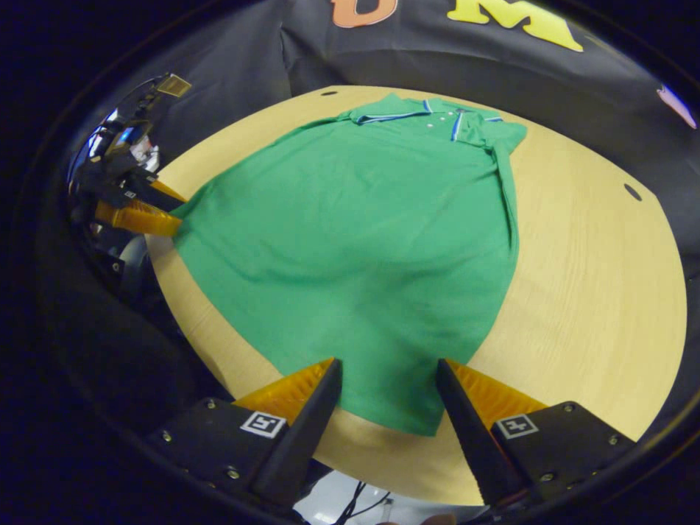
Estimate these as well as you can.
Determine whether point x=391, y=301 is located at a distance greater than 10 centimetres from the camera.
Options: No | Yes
Yes

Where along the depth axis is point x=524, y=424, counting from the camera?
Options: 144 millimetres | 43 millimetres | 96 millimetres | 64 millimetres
43 millimetres

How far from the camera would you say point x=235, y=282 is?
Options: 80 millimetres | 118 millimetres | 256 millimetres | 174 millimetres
174 millimetres

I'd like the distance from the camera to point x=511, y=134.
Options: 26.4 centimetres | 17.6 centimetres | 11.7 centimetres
26.4 centimetres

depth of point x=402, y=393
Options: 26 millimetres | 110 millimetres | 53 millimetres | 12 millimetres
110 millimetres

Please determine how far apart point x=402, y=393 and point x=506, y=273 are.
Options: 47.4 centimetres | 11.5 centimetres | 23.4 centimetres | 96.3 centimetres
11.5 centimetres

